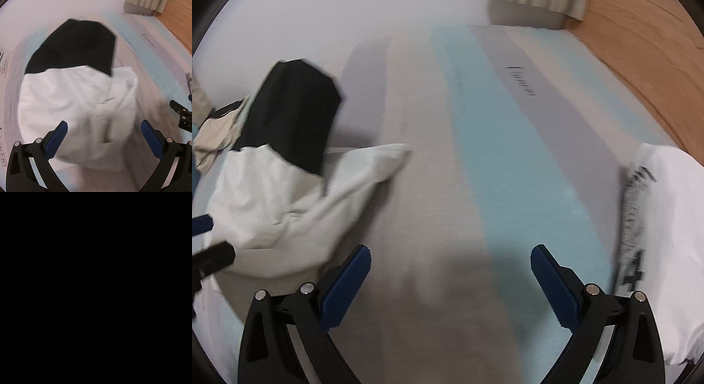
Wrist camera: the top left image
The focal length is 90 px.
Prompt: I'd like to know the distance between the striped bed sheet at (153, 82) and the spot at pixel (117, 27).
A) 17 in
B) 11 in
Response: A) 17 in

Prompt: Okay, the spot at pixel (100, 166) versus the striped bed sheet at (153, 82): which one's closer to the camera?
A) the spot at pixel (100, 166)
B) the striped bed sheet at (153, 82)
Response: A) the spot at pixel (100, 166)

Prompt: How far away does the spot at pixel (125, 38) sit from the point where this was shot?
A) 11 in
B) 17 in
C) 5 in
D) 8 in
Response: B) 17 in

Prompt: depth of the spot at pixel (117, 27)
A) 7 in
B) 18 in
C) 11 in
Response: B) 18 in

